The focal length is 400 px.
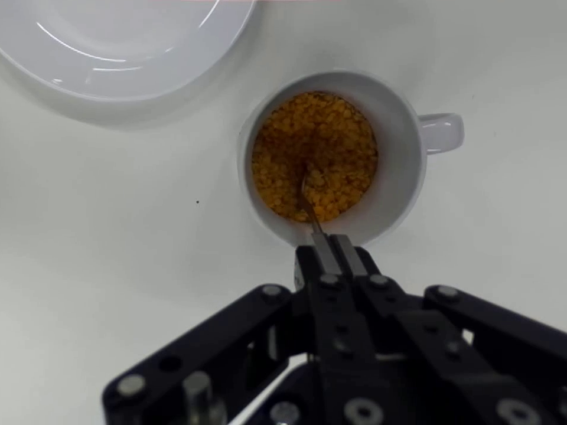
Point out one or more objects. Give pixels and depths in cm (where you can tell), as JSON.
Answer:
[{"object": "thin metal utensil", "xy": [309, 211]}, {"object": "white plate", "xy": [114, 36], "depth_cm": 25.2}]

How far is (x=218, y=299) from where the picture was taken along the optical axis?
0.301 metres

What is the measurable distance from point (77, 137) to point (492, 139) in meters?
0.291

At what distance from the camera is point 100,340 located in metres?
0.295

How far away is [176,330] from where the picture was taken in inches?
11.87

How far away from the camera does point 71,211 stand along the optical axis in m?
0.273

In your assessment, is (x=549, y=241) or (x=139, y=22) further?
(x=549, y=241)

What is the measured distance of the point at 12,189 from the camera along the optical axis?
265mm

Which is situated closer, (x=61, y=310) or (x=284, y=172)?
(x=284, y=172)

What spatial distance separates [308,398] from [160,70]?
23.0 cm

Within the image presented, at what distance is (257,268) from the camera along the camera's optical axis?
0.300 metres

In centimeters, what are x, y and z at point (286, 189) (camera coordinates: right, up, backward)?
(0.1, 1.5, -26.1)

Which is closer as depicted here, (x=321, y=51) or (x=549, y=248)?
(x=321, y=51)

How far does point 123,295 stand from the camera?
29.1 centimetres

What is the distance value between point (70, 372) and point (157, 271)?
10.6 cm

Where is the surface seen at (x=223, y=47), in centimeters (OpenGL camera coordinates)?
(-3.8, 10.5, -25.5)

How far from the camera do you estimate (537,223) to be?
32.1 centimetres

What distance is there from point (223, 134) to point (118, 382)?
215 mm
